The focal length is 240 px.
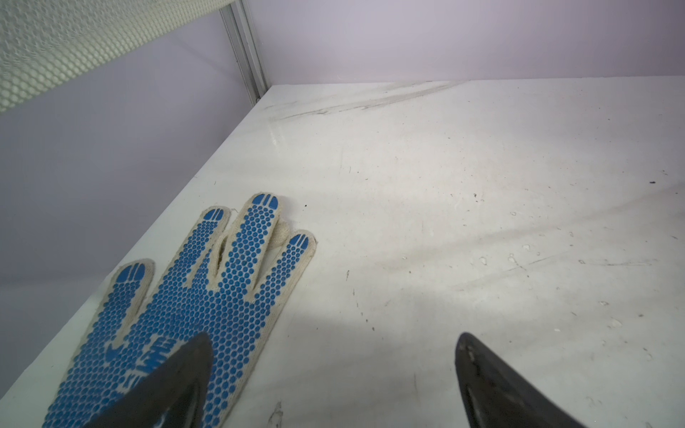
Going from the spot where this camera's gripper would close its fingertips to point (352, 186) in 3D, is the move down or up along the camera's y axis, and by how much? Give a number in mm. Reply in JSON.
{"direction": "up", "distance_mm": 73}

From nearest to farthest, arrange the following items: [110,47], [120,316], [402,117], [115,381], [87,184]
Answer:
[110,47] → [115,381] → [120,316] → [87,184] → [402,117]

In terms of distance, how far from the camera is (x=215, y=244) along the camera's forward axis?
17.9 cm

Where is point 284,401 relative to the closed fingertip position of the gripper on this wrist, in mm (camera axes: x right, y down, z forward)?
(-28, 49, 40)

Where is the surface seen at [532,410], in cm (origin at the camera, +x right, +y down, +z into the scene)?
(5.0, 4.8, 6.1)

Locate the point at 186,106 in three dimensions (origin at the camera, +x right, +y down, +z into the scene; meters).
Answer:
(-0.195, -0.126, 0.313)

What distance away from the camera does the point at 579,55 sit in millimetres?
324

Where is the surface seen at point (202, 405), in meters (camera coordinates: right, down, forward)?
(-0.049, 0.067, 0.088)

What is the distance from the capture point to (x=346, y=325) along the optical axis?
6.10 inches

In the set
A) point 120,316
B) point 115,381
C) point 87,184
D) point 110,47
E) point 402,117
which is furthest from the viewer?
point 402,117

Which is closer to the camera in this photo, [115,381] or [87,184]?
[115,381]

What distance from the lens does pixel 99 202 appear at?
221 millimetres

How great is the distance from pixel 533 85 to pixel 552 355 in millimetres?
323

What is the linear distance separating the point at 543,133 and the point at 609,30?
192 millimetres

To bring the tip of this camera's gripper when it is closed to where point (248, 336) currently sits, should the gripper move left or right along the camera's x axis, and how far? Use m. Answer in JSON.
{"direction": "left", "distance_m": 0.056}

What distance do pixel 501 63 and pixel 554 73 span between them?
0.074 metres

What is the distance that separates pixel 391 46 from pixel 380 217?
29.5 centimetres

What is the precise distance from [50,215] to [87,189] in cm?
3.2

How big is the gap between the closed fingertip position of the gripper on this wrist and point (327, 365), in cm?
6.0

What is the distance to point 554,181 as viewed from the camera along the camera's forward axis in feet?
0.681

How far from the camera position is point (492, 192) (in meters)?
0.209

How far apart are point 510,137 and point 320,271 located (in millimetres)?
237

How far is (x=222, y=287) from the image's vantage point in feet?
0.562

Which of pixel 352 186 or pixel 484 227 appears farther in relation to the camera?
pixel 352 186

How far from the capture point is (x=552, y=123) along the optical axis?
0.259 m

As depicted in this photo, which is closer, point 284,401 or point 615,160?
point 284,401

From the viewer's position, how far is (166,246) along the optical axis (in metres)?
0.219
